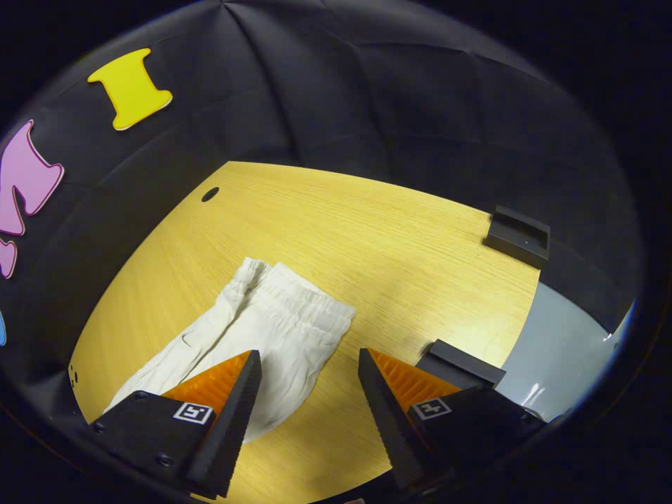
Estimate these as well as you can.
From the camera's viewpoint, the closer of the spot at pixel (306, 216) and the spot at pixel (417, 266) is the spot at pixel (417, 266).
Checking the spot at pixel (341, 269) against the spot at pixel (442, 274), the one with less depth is the spot at pixel (442, 274).
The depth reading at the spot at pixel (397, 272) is 231 mm.
